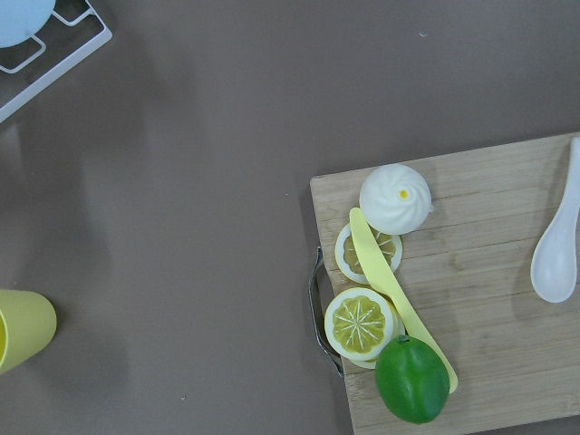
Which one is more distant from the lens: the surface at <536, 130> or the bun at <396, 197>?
The surface at <536, 130>, by depth.
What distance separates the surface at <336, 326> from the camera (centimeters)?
Estimated at 34.6 centimeters.
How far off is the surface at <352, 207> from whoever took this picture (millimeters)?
Maybe 370 millimeters.
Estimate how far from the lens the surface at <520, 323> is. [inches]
Around 14.1 inches.
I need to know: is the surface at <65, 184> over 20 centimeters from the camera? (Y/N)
Y
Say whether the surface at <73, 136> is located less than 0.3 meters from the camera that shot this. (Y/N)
N
